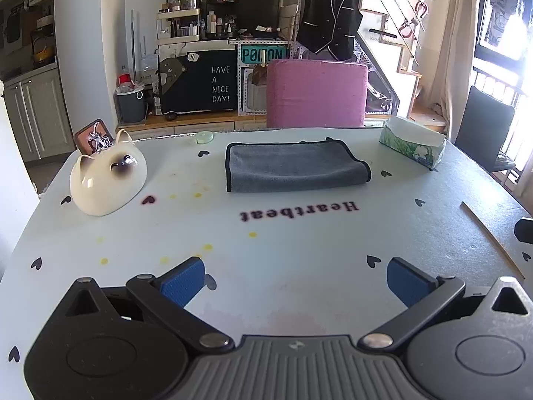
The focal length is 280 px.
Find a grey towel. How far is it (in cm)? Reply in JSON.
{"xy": [295, 168], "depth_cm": 58.7}
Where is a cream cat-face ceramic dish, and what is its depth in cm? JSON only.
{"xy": [108, 179], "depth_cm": 41.2}
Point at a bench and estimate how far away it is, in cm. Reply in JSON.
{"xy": [297, 244], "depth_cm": 43.2}
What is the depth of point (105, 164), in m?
0.407
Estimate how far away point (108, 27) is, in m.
1.420
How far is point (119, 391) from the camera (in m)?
0.038
